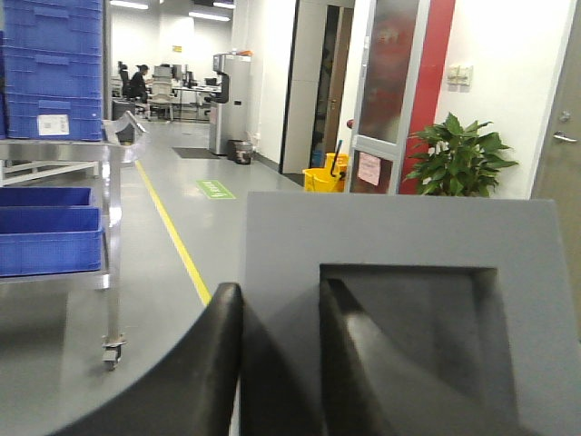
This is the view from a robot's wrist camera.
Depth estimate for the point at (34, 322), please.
It's about 2.022 metres away.

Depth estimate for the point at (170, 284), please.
It's about 2.474 metres away.

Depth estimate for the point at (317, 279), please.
It's about 0.120 metres away.

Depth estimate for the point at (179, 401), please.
It's about 0.067 metres away.

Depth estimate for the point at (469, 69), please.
It's about 2.916 metres away.

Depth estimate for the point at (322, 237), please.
It's about 0.123 metres away.

